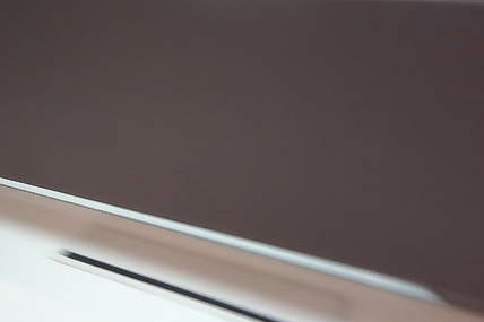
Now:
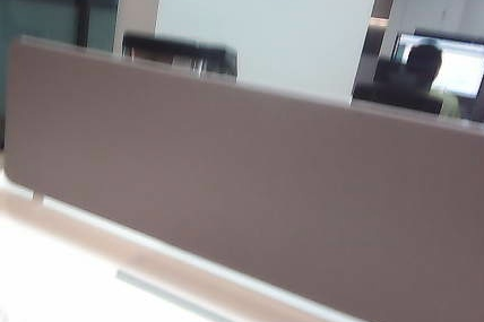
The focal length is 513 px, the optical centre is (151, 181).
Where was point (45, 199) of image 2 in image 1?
out of view
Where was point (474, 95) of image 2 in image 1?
out of view
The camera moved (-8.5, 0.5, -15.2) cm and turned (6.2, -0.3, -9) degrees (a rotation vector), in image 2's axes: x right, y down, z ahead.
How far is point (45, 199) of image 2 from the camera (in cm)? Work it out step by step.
Match in image 1: out of view, so can't triangulate
Depth ≈ 114.4 cm
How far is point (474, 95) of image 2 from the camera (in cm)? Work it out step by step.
Match in image 1: out of view, so can't triangulate
Depth ≈ 383.8 cm
